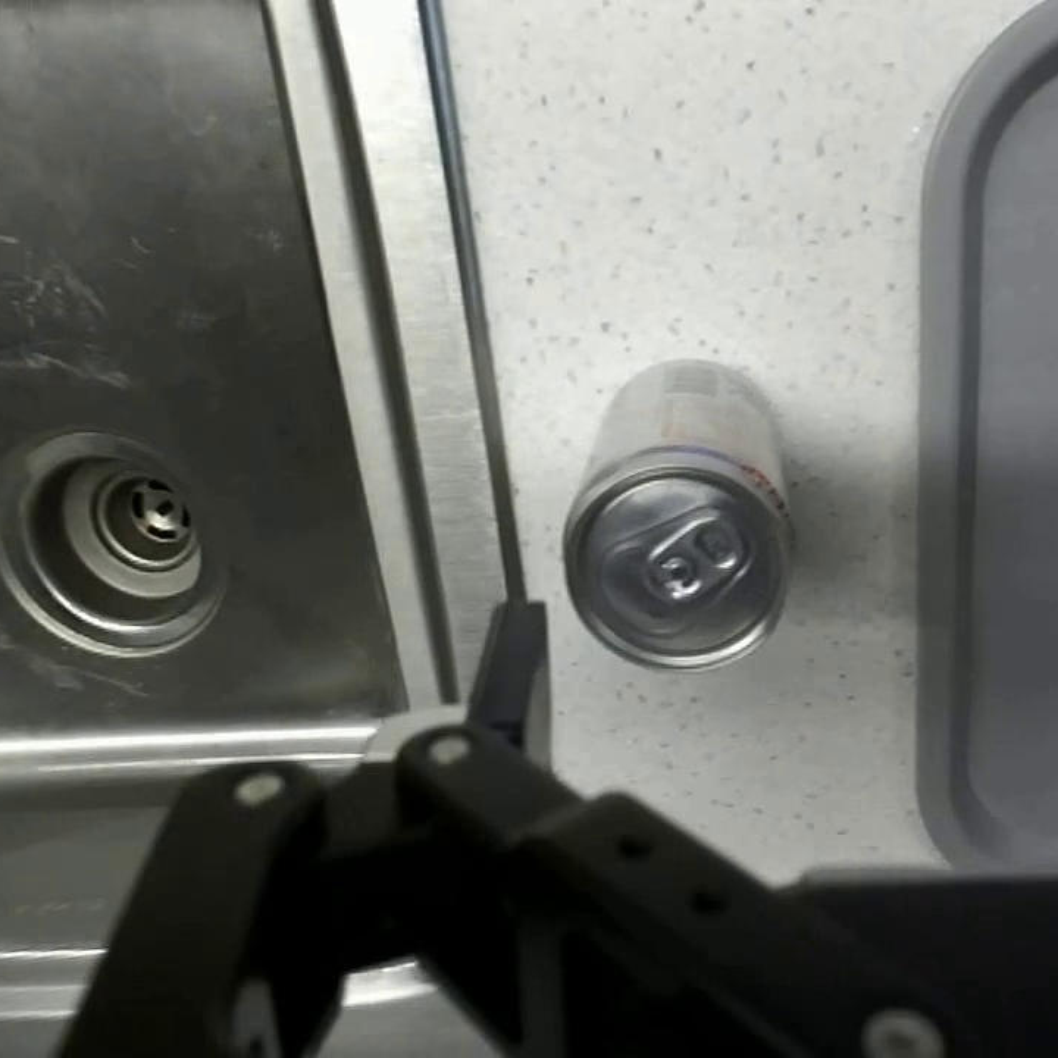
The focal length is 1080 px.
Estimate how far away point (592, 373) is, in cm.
34.5
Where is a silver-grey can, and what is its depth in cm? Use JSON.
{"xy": [681, 534], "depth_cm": 25.5}
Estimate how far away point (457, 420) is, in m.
0.345
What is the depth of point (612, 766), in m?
0.390
